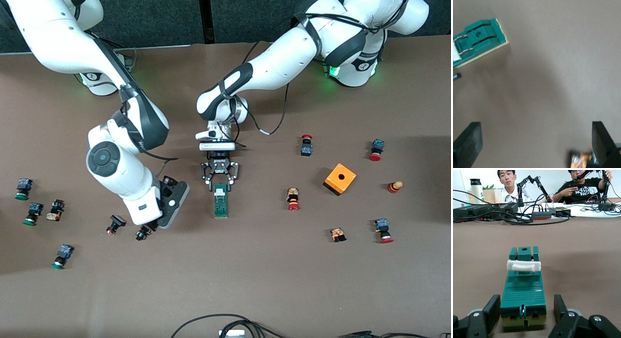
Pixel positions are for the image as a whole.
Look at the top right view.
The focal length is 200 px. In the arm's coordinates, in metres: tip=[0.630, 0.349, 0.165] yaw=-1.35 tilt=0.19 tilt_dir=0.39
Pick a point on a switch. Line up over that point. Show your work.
Switch: pixel (469, 45)
Spot straight below the gripper: (545, 99)
Gap right in the image: about -0.117 m
Gap up in the image: about 0.091 m
Image right, in the arm's axes = (cos(yaw), sin(yaw)) = (cos(-1.35), sin(-1.35)) = (0.219, -0.976)
Image up, in the arm's axes = (-sin(yaw), cos(yaw)) = (0.976, 0.219)
Move = gap right * image right + gap up * image up = -0.117 * (0.219, -0.976) + 0.091 * (0.976, 0.219) = (0.063, 0.134) m
New position = tip + move = (0.630, 0.349) + (0.063, 0.134) = (0.693, 0.483) m
Length of the move = sqrt(0.063^2 + 0.134^2) = 0.148 m
Lined up already (within 0.02 m)? 0.148 >= 0.02, so no
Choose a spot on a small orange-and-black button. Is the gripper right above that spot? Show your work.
Small orange-and-black button: pixel (580, 163)
Spot straight below the gripper: (545, 99)
Gap right in the image: about 0.054 m
Gap up in the image: about -0.096 m
Image right, in the arm's axes = (cos(yaw), sin(yaw)) = (cos(-1.35), sin(-1.35)) = (0.219, -0.976)
Image up, in the arm's axes = (-sin(yaw), cos(yaw)) = (0.976, 0.219)
Move = gap right * image right + gap up * image up = 0.054 * (0.219, -0.976) + (-0.096) * (0.976, 0.219) = (-0.082, -0.074) m
New position = tip + move = (0.630, 0.349) + (-0.082, -0.074) = (0.548, 0.275) m
Length of the move = sqrt((-0.082)^2 + (-0.074)^2) = 0.110 m
Lined up (within 0.02 m)? 0.110 >= 0.02, so no
